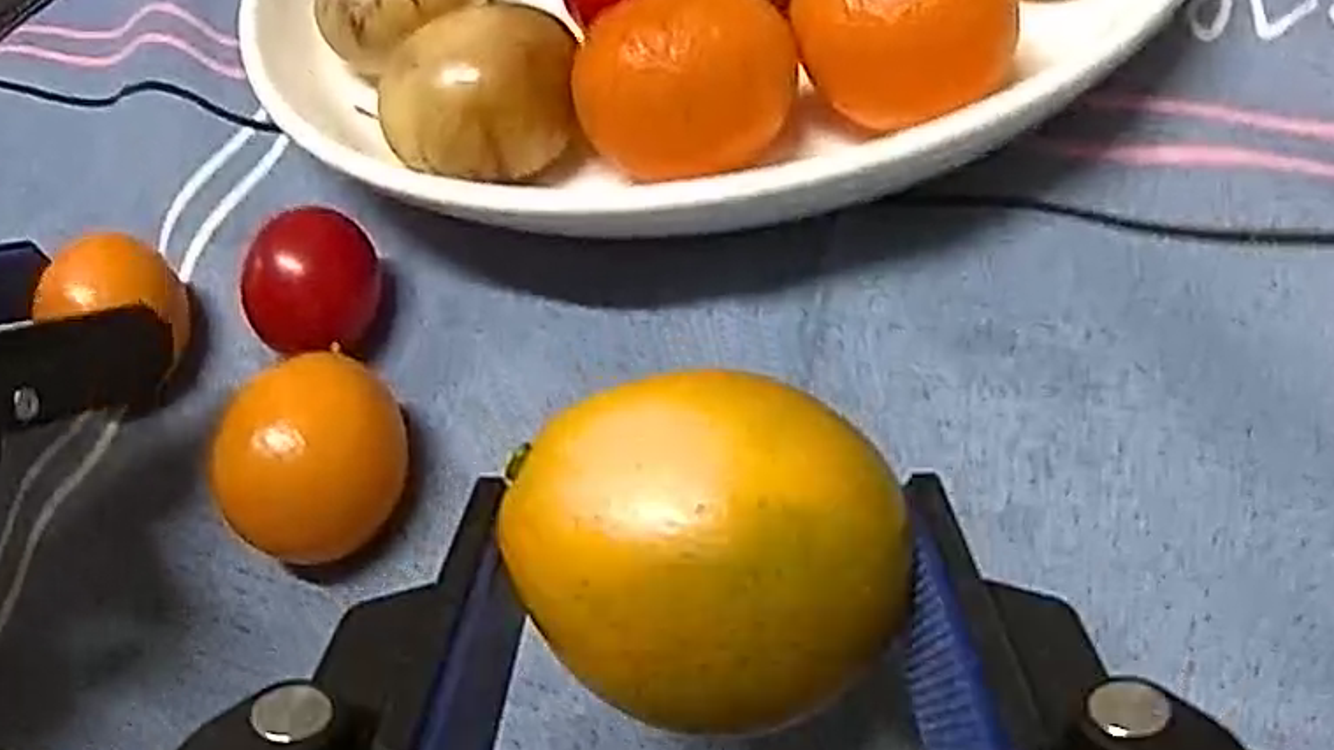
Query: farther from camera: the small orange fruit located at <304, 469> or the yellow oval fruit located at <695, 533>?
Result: the small orange fruit
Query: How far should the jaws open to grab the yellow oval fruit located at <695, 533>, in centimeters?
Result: 3.7 centimetres
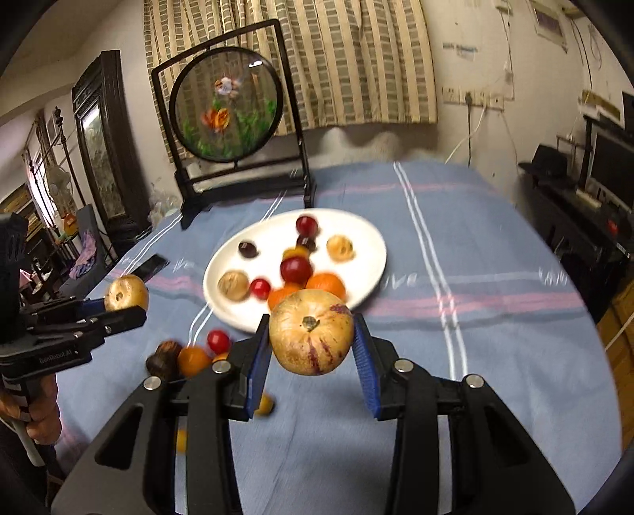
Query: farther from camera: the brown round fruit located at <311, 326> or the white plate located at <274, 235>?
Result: the white plate
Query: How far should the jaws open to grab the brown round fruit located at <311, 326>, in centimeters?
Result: 3.7 centimetres
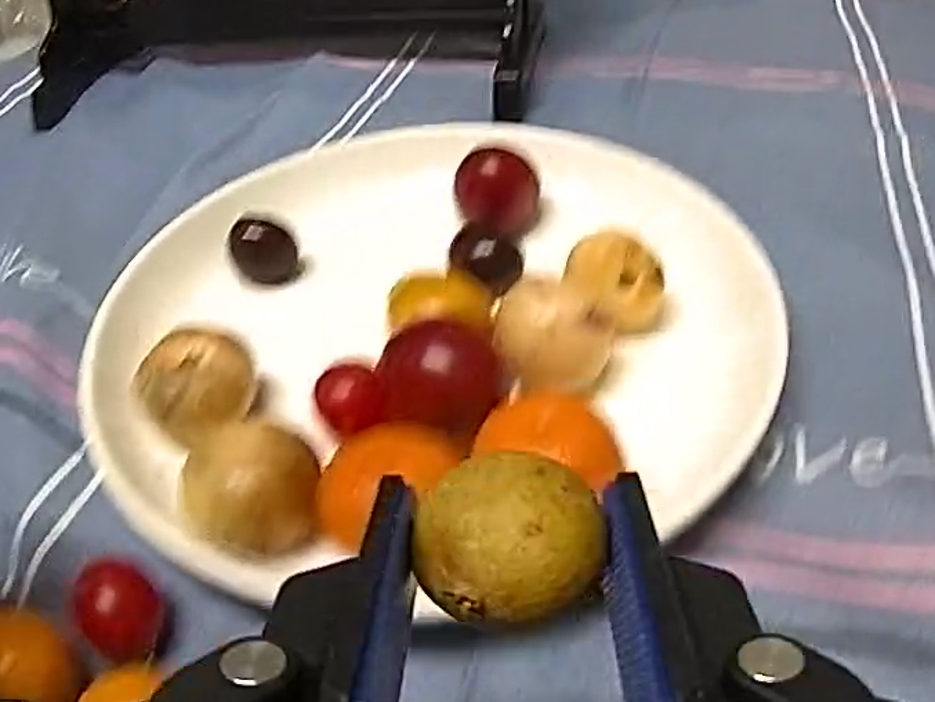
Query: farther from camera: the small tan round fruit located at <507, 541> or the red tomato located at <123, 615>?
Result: the red tomato
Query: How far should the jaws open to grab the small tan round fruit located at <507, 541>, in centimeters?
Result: 2.5 centimetres
